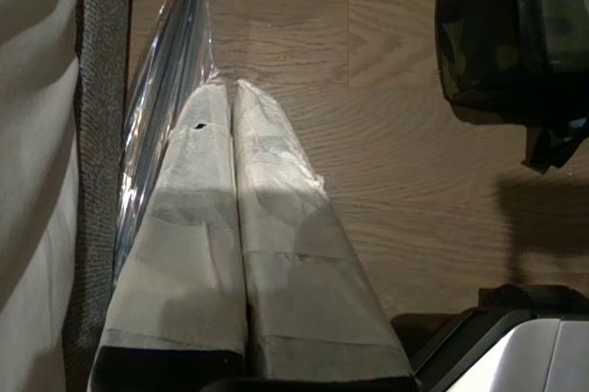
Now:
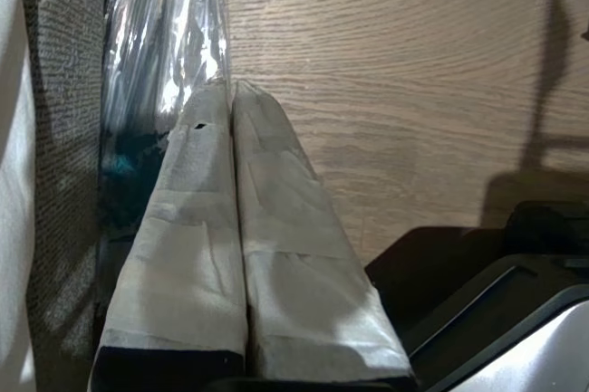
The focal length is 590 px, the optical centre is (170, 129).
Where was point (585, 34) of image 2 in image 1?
[524, 162]
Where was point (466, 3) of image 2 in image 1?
[420, 136]
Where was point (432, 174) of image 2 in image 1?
[409, 285]
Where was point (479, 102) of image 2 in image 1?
[443, 220]
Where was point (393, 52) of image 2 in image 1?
[364, 178]
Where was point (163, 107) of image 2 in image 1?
hidden
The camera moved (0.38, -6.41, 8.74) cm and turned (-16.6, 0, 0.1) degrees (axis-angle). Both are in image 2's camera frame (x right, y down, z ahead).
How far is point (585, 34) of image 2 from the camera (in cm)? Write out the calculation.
Same point in image 1: (524, 162)
Lens distortion: small
With the camera's turn undone = (524, 162) rotated by (16.6, 0, -0.1) degrees = (533, -12)
Shift in x = 533 − 585 = -52 px
Pixels from centre = 533 − 170 = 363 px
Depth = (focal length × move right − pixels from centre × move ahead) / shift = (590 × 0.38 − 363 × 8.74) / (-52) = (224.2 − 3172.62) / (-52) = -2948.42 / (-52) = 56.7 cm
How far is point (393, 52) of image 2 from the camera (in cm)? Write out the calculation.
Same point in image 1: (364, 178)
Lens distortion: small
With the camera's turn undone = (364, 178) rotated by (16.6, 0, -0.1) degrees = (367, 5)
Shift in y = 5 − 52 = -47 px
Pixels from centre = 5 − 129 = -124 px
Depth = (focal length × move down − pixels from centre × move ahead) / shift = (590 × (-6.41) − (-124) × 8.74) / (-47) = (-3781.9 − (-1083.76)) / (-47) = -2698.14 / (-47) = 57.4 cm
